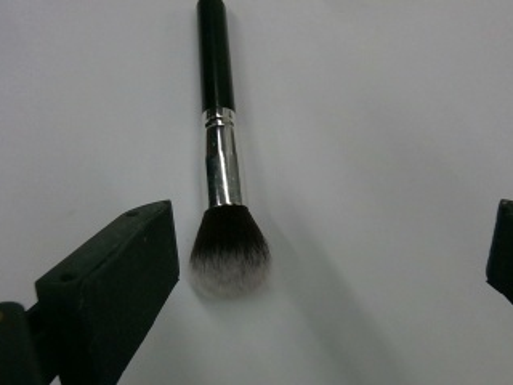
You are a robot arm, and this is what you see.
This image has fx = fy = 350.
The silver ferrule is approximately 0.6 inches in width.
